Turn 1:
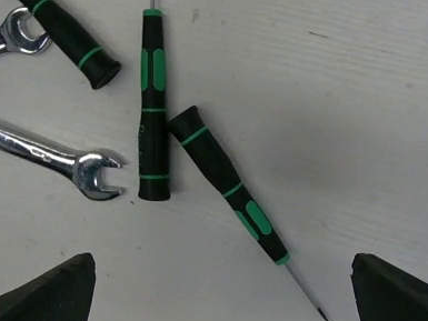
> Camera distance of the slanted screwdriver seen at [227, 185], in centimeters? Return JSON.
{"answer_cm": 22.8}
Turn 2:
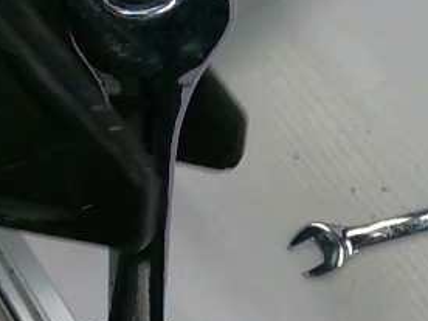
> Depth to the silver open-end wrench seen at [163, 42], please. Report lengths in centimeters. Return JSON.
{"answer_cm": 10.9}
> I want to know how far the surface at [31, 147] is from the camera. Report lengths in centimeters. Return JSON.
{"answer_cm": 9.3}
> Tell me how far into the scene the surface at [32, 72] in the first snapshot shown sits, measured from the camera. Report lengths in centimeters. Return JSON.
{"answer_cm": 24.8}
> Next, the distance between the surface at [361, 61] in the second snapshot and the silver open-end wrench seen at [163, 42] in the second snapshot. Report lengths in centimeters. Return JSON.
{"answer_cm": 26.4}
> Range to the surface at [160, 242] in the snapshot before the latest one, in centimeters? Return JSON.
{"answer_cm": 25.3}
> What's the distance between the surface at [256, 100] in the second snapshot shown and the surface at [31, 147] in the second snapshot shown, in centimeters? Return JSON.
{"answer_cm": 27.7}
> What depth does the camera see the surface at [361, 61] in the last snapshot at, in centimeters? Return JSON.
{"answer_cm": 35.5}
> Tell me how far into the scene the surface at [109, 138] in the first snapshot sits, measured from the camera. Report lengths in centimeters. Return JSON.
{"answer_cm": 24.7}
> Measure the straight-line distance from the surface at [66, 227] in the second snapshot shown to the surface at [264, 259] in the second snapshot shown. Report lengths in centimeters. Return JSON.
{"answer_cm": 25.1}
